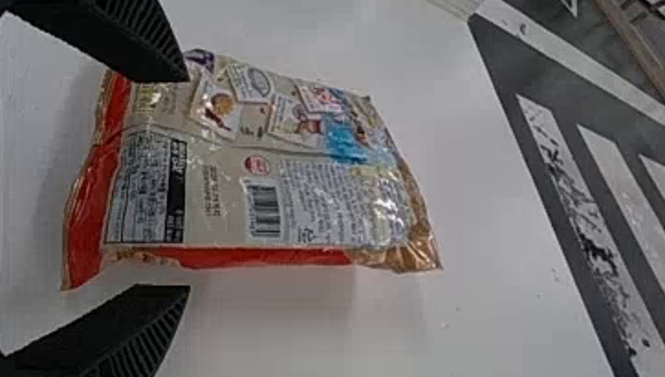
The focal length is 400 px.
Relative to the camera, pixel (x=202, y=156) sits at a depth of 210 mm.
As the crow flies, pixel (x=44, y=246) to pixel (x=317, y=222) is 139 mm.
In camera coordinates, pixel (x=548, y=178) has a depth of 2285 mm.
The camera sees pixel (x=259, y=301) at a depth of 245 mm.
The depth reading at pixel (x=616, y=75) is 4544 mm.
